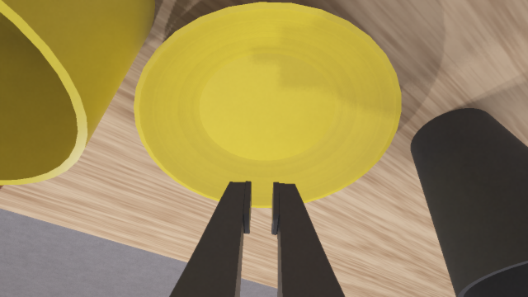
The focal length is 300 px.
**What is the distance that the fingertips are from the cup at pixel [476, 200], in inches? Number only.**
4.8

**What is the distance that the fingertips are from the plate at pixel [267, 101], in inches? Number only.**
3.4

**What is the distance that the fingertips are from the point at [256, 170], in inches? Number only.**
4.5

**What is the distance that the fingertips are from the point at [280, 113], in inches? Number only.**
3.6

